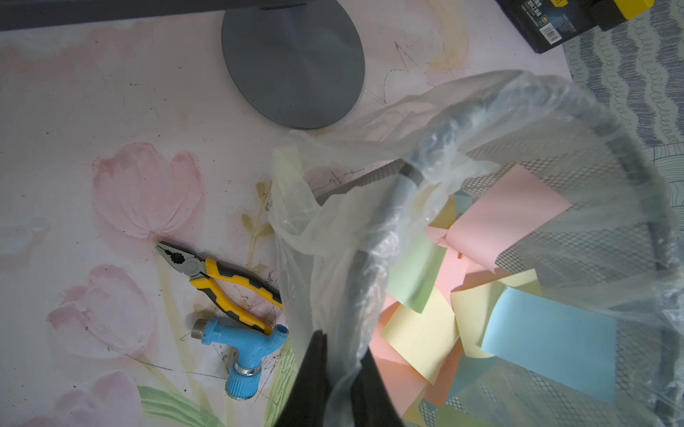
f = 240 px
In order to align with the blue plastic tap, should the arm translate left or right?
Left, judging by the image.

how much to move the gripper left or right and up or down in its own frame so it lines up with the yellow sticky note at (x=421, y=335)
Shift 7.1 cm to the right and 9.4 cm down.

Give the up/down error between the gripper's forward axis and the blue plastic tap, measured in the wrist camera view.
Move 18.2 cm down.

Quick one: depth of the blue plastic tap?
Maybe 29.2 cm.

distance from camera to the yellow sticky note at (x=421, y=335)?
Maybe 20.3 cm.

